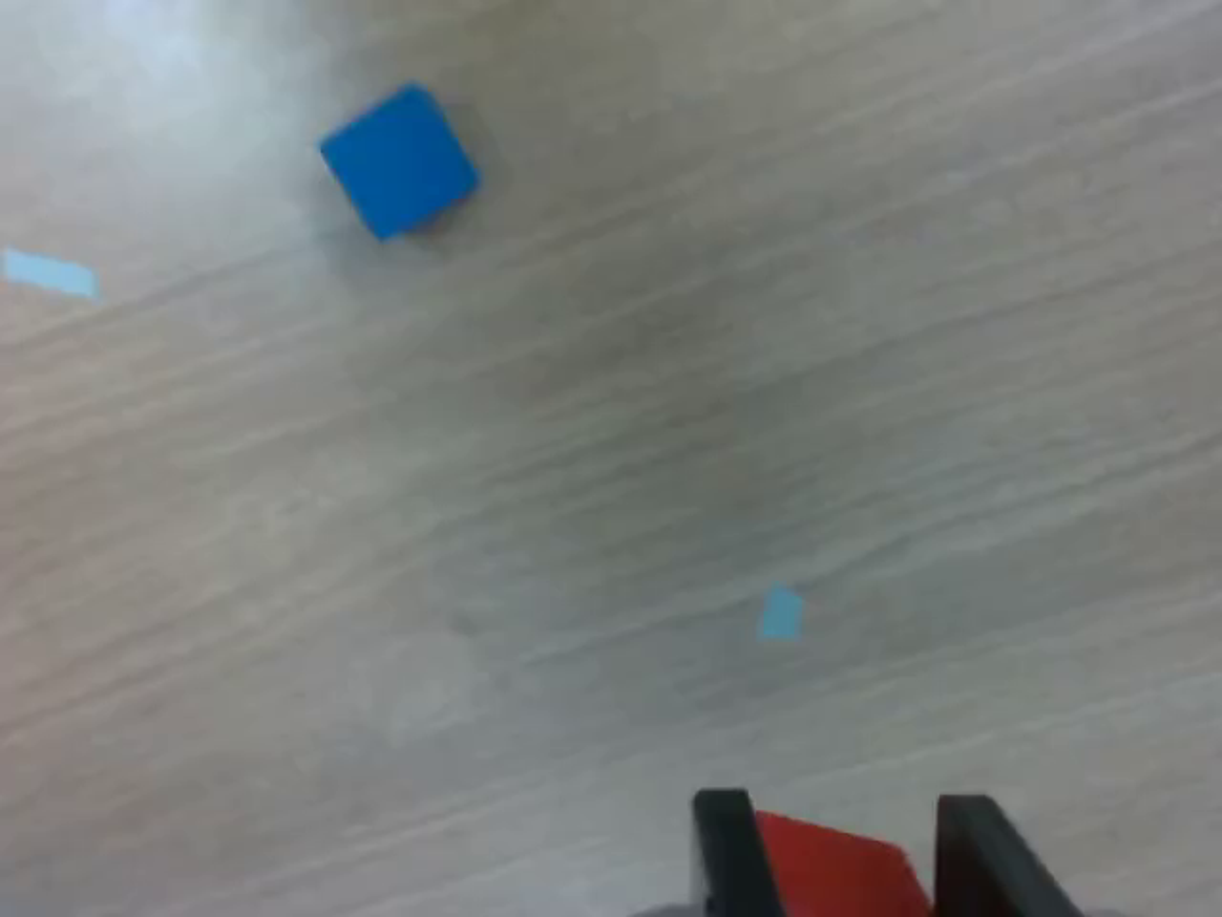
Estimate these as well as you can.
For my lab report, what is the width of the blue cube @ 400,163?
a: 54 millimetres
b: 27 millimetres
b
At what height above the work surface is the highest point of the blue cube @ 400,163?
26 millimetres.
